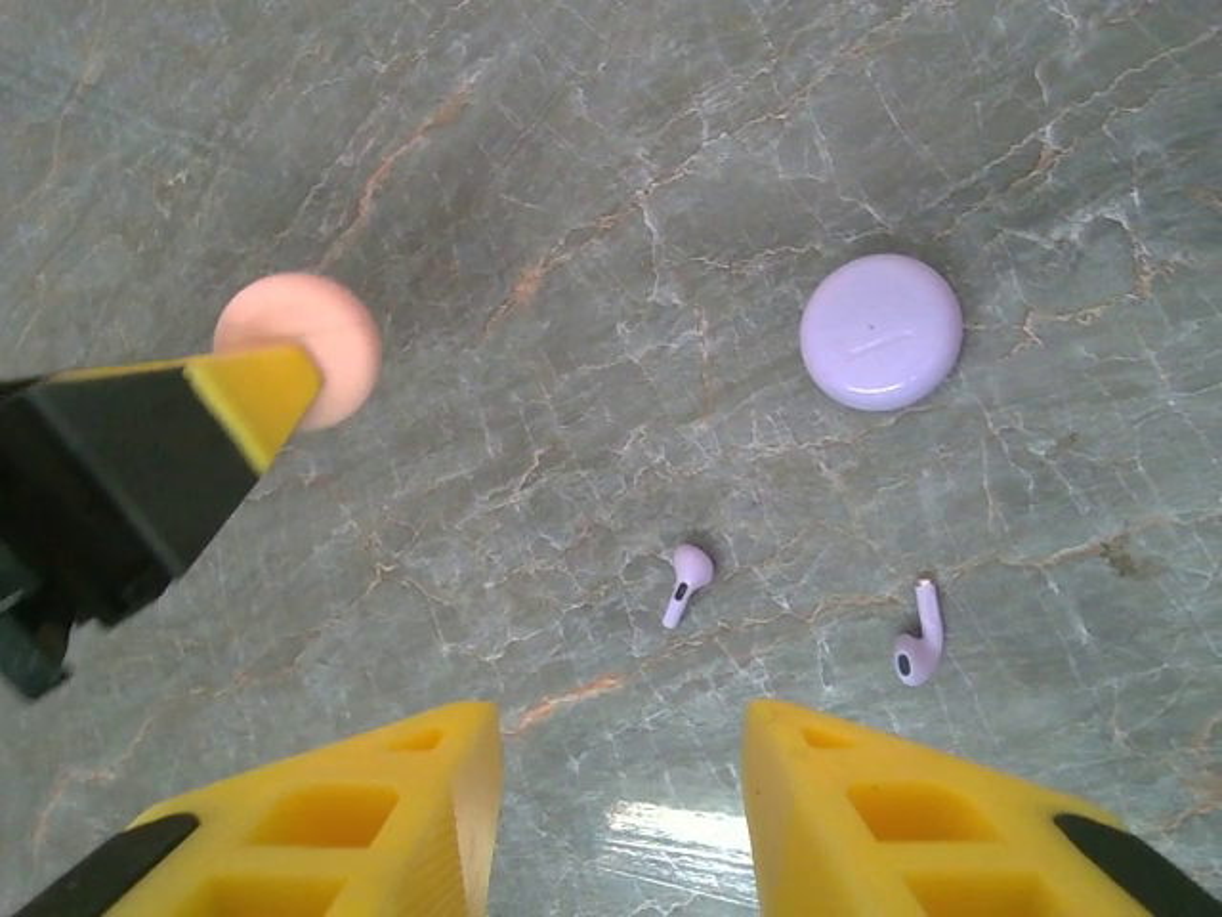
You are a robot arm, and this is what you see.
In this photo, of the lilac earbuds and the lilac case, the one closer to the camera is the lilac case.
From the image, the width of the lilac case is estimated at 5 centimeters.
